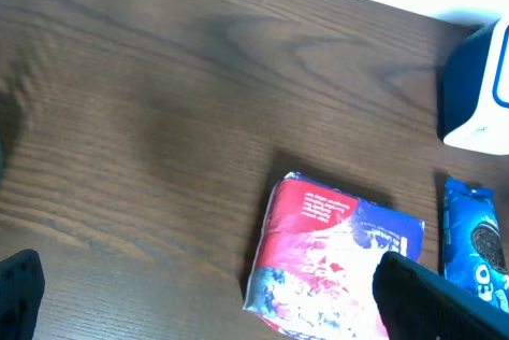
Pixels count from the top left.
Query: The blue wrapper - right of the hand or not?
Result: yep
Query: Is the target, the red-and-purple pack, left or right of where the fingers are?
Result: Confirmed: right.
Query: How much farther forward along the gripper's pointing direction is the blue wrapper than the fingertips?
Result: About 17.9 cm.
